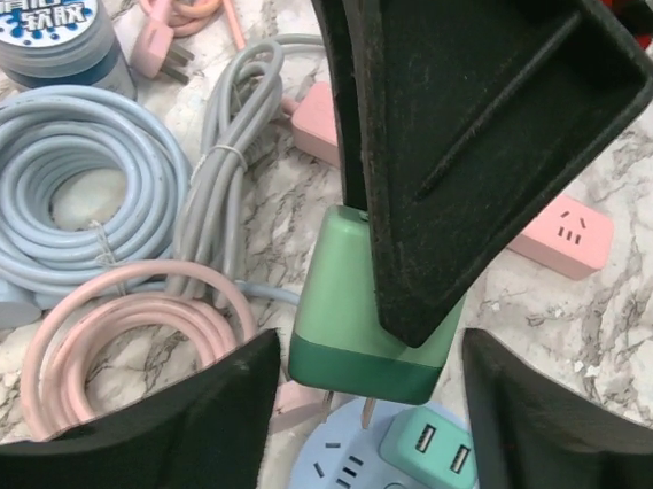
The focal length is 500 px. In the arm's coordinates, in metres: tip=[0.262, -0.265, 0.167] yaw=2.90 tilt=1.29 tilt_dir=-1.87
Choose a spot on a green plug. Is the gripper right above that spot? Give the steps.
Green plug: pixel (349, 357)
Going straight down, the gripper lands at: (371, 340)
Error right in the image ≈ -0.009 m
Error up in the image ≈ -0.010 m
Image right, in the arm's axes = (cos(yaw), sin(yaw)) = (cos(2.90), sin(2.90)) = (-0.971, 0.239)
Image up, in the arm's axes = (-sin(yaw), cos(yaw)) = (-0.239, -0.971)
Move = error right * image right + error up * image up = -0.009 * (-0.971, 0.239) + (-0.010) * (-0.239, -0.971) = (0.011, 0.008) m
New position = tip + move = (0.262, -0.265) + (0.011, 0.008) = (0.273, -0.257) m
Distance to move = sqrt(0.011^2 + 0.008^2) = 0.014 m
Lined up (within 0.02 m)? 0.014 < 0.02, so yes
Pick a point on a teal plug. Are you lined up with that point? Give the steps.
Teal plug: pixel (426, 447)
Going straight down, the gripper lands at: (371, 340)
Error right in the image ≈ 0.038 m
Error up in the image ≈ -0.024 m
Image right, in the arm's axes = (cos(yaw), sin(yaw)) = (cos(2.90), sin(2.90)) = (-0.971, 0.239)
Image up, in the arm's axes = (-sin(yaw), cos(yaw)) = (-0.239, -0.971)
Move = error right * image right + error up * image up = 0.038 * (-0.971, 0.239) + (-0.024) * (-0.239, -0.971) = (-0.031, 0.032) m
New position = tip + move = (0.262, -0.265) + (-0.031, 0.032) = (0.231, -0.233) m
Distance to move = sqrt((-0.031)^2 + 0.032^2) = 0.045 m
Lined up (within 0.02 m)? 0.045 >= 0.02, so no
